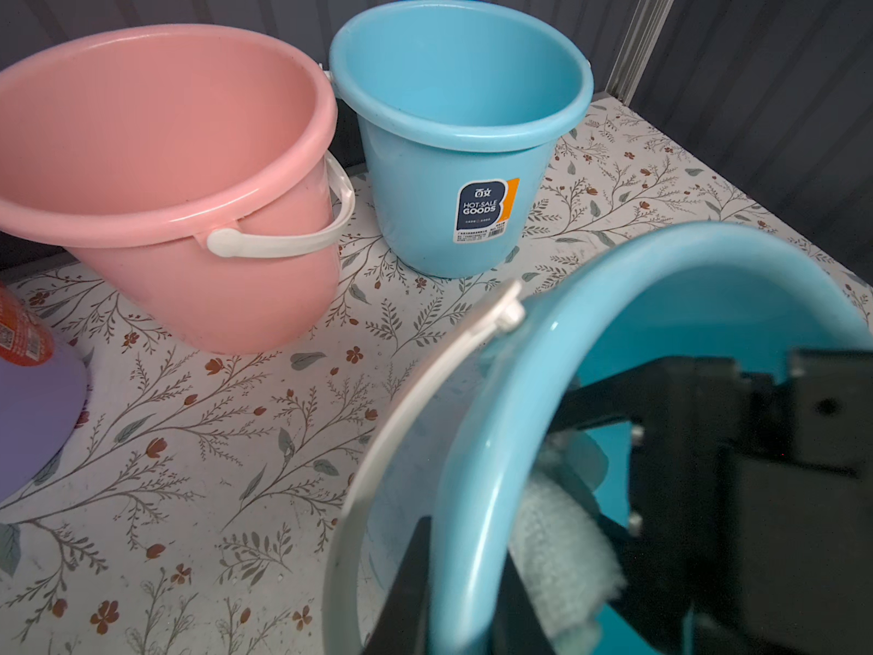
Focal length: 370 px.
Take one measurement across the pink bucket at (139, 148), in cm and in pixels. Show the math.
Actual span ≈ 20.1 cm
Edges: (101, 275), (248, 31)
Span in pixels = √((248 − 101)² + (275 − 31)²) = 285 px
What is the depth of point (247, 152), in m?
0.339
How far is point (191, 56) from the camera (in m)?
0.284
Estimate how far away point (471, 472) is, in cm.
6.5
